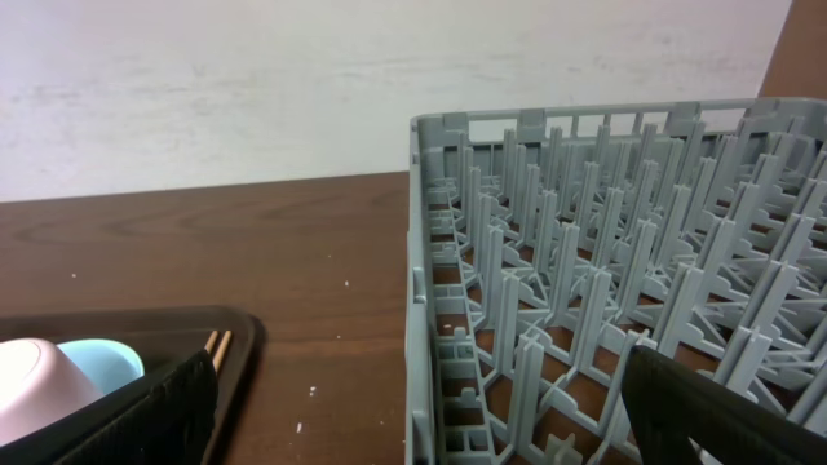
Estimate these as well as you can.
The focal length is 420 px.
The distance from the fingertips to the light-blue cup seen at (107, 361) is 26.8 centimetres.
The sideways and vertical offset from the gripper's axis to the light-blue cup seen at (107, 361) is 19.8 centimetres left and 11.9 centimetres down.
